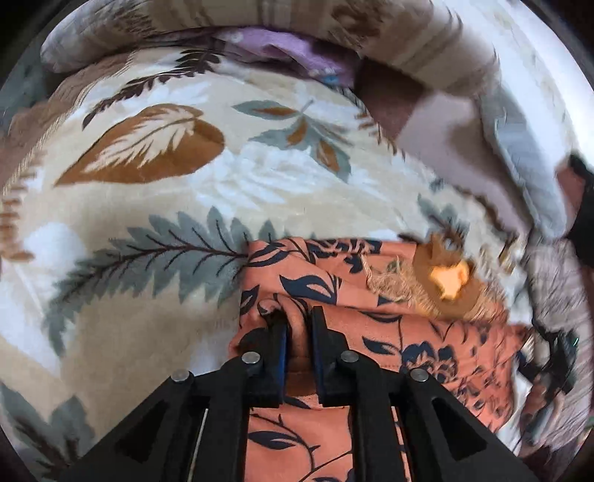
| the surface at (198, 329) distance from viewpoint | 12.2 cm |
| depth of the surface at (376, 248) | 19.8 cm |
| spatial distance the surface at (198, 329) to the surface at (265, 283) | 5.0 cm |
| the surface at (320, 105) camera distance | 27.2 cm |
